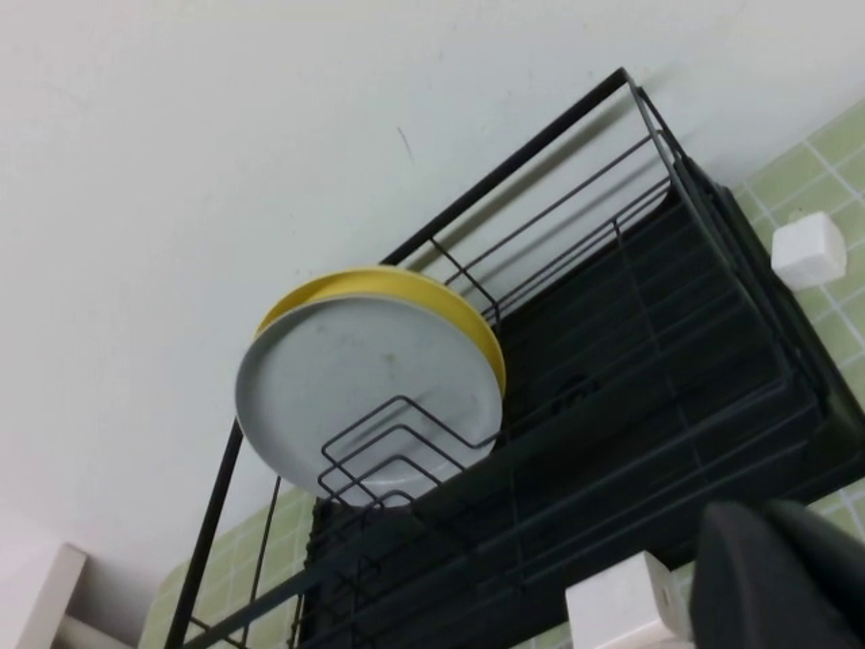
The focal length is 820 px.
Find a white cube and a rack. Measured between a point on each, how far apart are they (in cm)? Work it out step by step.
White cube: at (808, 250), depth ≈ 51.1 cm
Rack: at (677, 386), depth ≈ 52.5 cm
Difference in the image plane ≈ 11.4 cm
Depth difference = 52.5 - 51.1 = 1.4 cm
Distance = √(difference in the image plane² + depth difference²) = √(11.4² + 1.4²) = 11.5 cm
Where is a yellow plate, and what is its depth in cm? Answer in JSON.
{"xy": [376, 280], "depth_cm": 56.5}
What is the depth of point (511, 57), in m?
0.630
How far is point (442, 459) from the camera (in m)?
0.624
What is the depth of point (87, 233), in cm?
72.9
